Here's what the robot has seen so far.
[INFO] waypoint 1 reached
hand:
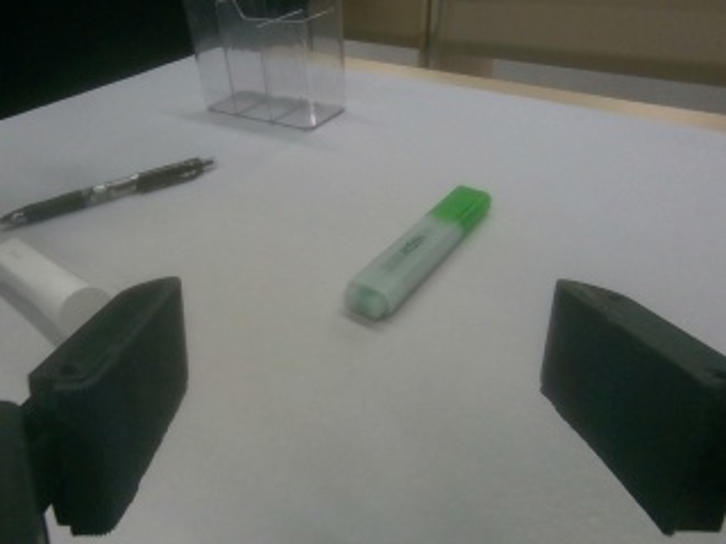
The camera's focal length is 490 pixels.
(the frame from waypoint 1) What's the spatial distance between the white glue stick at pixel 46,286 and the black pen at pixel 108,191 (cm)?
12.9 cm
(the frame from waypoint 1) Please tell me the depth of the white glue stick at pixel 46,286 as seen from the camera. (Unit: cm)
22.1 cm, roughly.
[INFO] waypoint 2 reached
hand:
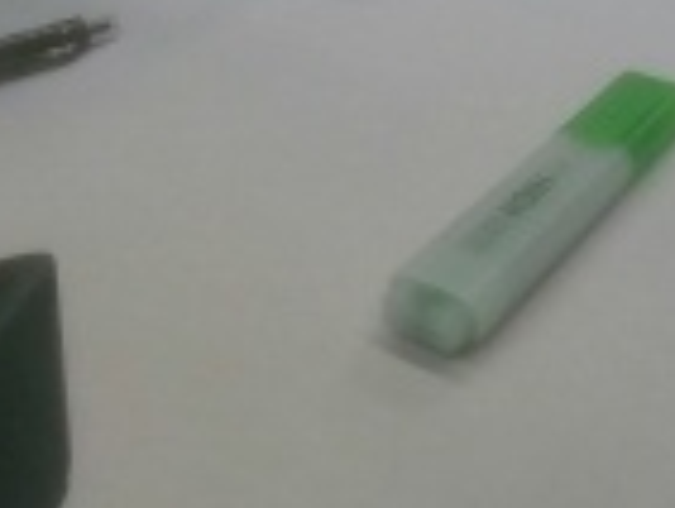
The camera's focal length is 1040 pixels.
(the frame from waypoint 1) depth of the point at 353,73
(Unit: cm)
53.2 cm, roughly.
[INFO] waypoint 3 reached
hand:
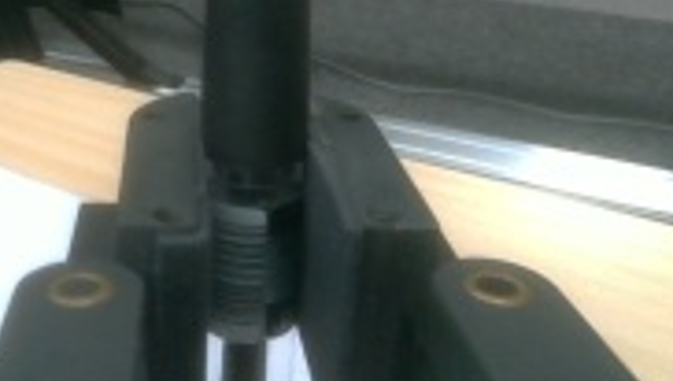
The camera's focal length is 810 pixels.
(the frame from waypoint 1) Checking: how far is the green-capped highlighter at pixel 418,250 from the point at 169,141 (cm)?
It comes to 26.5 cm.
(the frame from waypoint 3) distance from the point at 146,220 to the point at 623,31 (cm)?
It's about 154.3 cm.
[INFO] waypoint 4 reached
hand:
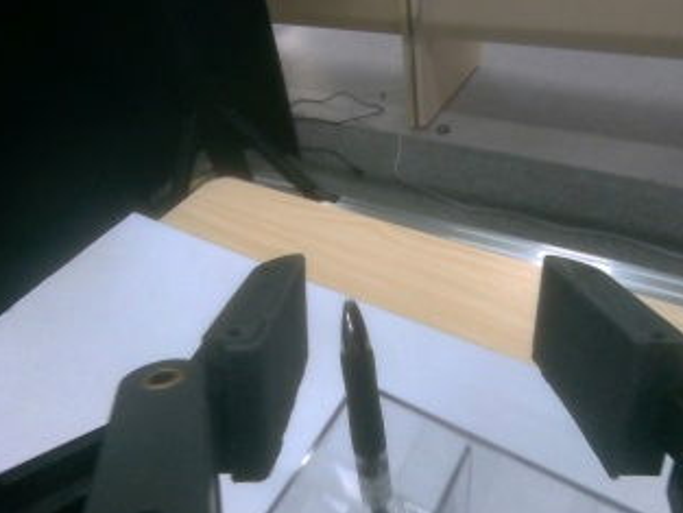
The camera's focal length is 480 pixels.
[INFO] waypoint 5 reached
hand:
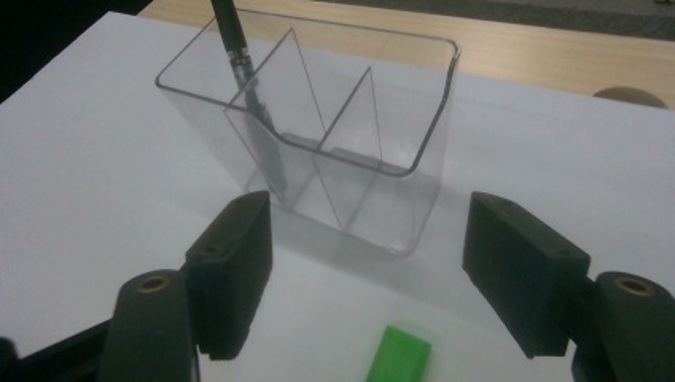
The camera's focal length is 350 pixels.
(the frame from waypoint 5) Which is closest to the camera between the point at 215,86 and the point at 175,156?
The point at 215,86 is nearer the lens.
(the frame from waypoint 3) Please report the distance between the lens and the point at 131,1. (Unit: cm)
Roughly 172.9 cm from the viewpoint.
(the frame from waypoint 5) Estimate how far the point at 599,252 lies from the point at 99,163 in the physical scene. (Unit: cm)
About 36.1 cm apart.
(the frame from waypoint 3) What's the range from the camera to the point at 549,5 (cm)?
About 157.8 cm from the camera.
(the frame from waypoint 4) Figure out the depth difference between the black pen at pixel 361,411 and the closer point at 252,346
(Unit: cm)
Depth difference is 8.5 cm.
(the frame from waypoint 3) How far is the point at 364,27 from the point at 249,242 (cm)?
Estimated: 153.0 cm.
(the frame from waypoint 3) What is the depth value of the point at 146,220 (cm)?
It's roughly 7.6 cm from the lens.
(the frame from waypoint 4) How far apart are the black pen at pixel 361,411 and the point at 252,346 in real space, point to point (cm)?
About 9.5 cm.
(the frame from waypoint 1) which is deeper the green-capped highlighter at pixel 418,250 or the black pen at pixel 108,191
The black pen, by depth.
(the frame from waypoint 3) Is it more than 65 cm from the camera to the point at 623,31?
yes
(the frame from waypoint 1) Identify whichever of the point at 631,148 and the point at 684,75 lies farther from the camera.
That would be the point at 684,75.
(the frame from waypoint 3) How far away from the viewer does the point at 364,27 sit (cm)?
Looks like 158.5 cm.
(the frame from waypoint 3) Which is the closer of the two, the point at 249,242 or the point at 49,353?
The point at 49,353, by the look of it.
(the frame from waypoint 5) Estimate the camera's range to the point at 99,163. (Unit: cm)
28.8 cm or so.
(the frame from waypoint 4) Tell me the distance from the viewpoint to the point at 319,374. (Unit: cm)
Somewhere near 29.3 cm.
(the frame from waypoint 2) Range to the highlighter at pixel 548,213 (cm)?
It's roughly 25.0 cm from the lens.
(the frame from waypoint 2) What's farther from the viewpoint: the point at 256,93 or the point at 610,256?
The point at 256,93 is further away.
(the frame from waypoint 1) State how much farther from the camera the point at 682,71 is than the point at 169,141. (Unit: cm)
Roughly 109.0 cm.
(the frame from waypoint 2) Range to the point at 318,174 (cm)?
Close to 29.7 cm.
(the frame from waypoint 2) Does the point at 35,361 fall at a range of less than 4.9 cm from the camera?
no
